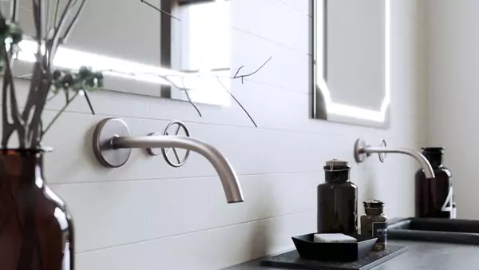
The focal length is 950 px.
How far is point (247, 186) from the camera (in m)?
1.507
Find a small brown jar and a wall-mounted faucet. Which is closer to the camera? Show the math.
Small brown jar: at (375, 223), depth: about 160.4 cm
Wall-mounted faucet: at (124, 144), depth: about 124.0 cm
Depths: 124.0 < 160.4
Answer: wall-mounted faucet
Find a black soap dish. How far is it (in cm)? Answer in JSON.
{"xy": [334, 248], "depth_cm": 148.1}
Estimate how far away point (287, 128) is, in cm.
163.0
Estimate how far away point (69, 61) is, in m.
1.188
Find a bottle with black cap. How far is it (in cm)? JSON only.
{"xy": [337, 200], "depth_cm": 159.5}
